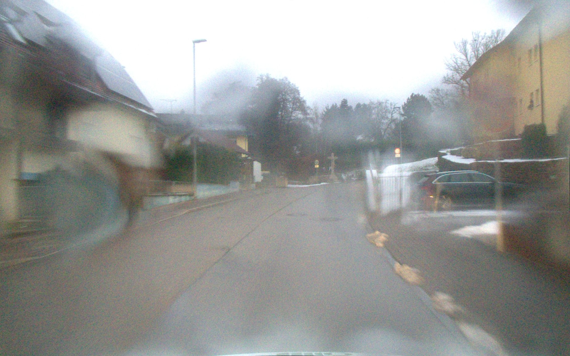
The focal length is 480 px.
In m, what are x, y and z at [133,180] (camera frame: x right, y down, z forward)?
(-7.25, 0.24, 22.24)

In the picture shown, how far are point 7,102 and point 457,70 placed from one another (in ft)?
37.9

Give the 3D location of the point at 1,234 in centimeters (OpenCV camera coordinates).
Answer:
(-640, 126, 1065)

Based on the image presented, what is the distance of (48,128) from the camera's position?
1464 cm

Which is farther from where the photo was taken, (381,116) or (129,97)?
(381,116)

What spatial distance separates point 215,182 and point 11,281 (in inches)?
866

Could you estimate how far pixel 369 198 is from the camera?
82.4 ft

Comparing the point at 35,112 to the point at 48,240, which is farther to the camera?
the point at 35,112

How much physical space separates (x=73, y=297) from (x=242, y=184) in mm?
30280

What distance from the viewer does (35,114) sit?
53.6 feet

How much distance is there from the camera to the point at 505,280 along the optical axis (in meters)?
6.74

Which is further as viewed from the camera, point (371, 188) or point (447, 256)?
point (371, 188)

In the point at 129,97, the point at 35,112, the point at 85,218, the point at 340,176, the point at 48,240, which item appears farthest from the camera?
the point at 340,176

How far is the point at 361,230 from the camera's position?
12.9 meters

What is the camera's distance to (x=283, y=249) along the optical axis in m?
9.91

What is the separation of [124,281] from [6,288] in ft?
4.89

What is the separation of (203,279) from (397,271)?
120 inches

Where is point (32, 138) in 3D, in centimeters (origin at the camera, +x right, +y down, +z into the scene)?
(-716, -98, 1335)

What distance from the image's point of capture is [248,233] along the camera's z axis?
12.4 m

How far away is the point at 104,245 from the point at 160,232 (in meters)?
2.31

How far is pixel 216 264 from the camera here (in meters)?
8.11

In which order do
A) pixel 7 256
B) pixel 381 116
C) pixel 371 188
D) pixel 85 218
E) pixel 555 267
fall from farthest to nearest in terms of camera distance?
pixel 381 116 → pixel 371 188 → pixel 85 218 → pixel 7 256 → pixel 555 267

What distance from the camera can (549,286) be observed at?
6.21 metres
